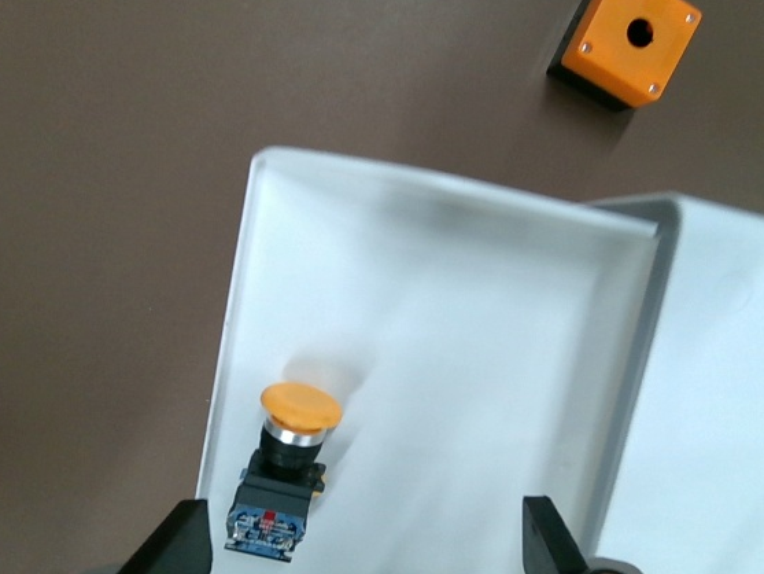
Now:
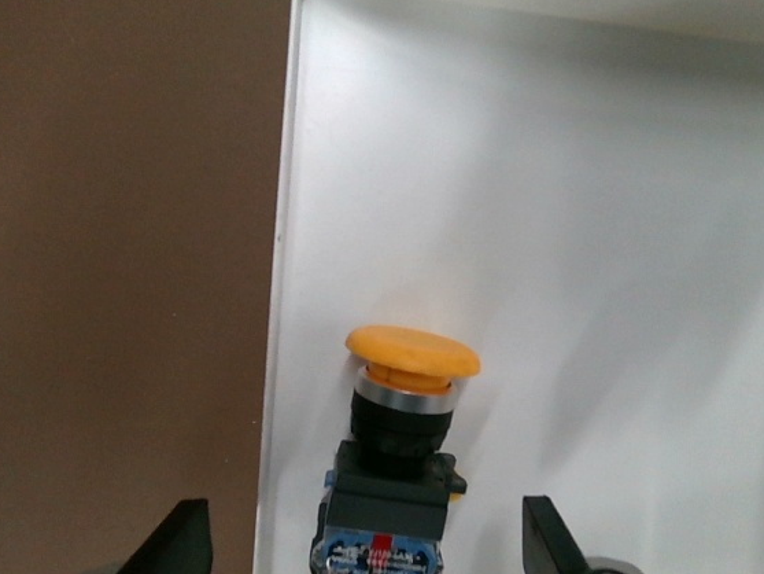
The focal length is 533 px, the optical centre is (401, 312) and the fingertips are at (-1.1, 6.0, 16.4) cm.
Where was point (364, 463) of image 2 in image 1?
[264, 468]
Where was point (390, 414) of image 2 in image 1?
[280, 444]
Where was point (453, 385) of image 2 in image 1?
[322, 428]
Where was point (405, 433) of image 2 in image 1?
[288, 455]
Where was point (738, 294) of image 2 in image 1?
[521, 382]
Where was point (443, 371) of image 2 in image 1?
[313, 425]
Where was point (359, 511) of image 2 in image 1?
[257, 497]
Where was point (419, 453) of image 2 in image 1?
[296, 467]
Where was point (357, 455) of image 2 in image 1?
[261, 462]
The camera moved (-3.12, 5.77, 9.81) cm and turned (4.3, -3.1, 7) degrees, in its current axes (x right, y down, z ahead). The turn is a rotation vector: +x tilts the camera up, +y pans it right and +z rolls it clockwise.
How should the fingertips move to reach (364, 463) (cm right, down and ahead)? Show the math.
In image 1: (264, 468)
Lens distortion: small
Without the rotation = (264, 468) rotated by (-4.3, 3.1, -7) degrees = (314, 525)
Disparity in y = 525 − 463 = 62 px
Pixels from centre = 525 − 312 = 213 px
Depth = (focal length × move down − pixels from centre × move ahead) ÷ disparity = (533 × 5.77 − 213 × 9.81) ÷ 62 = (3075.41 − 2089.53) ÷ 62 = 985.88 ÷ 62 = 15.9 cm
Right of the camera = (x − centre x) × depth ÷ focal length = (364 − 401) × 15.9 ÷ 533 = -1.1 cm
Down from the camera = (y − centre y) × depth ÷ focal length = (463 − 312) × 15.9 ÷ 533 = 4.5 cm
From the fingertips = (right, down, depth) − fingertips = (-1.1, 4.5, 15.9) − (-1.1, 6.0, 16.4) = (0.0, -1.5, -0.5) cm
Between the fingers? maybe
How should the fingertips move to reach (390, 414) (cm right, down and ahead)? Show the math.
In image 1: (280, 444)
Lens distortion: small
Without the rotation = (280, 444) rotated by (-4.3, 3.1, -7) degrees = (327, 498)
Disparity in y = 498 − 414 = 84 px
Pixels from centre = 498 − 312 = 186 px
Depth = (focal length × move down − pixels from centre × move ahead) ÷ disparity = (533 × 5.77 − 186 × 9.81) ÷ 84 = (3075.41 − 1824.66) ÷ 84 = 1250.75 ÷ 84 = 14.9 cm
Right of the camera = (x − centre x) × depth ÷ focal length = (390 − 401) × 14.9 ÷ 533 = -0.3 cm
Down from the camera = (y − centre y) × depth ÷ focal length = (414 − 312) × 14.9 ÷ 533 = 2.9 cm
From the fingertips = (right, down, depth) − fingertips = (-0.3, 2.9, 14.9) − (-1.1, 6.0, 16.4) = (0.8, -3.1, -1.5) cm
Between the fingers? no
